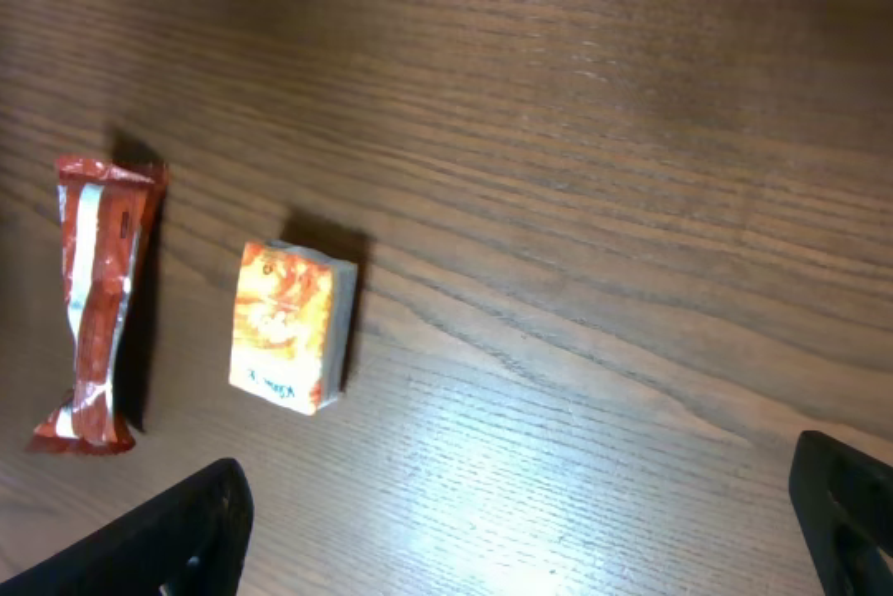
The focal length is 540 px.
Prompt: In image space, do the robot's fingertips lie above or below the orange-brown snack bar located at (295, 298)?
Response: below

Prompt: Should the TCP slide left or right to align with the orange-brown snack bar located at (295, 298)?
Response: left

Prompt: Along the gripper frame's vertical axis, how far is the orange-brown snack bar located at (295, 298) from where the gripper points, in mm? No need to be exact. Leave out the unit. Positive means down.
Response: 33

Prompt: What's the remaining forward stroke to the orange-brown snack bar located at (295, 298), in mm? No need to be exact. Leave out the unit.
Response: 153

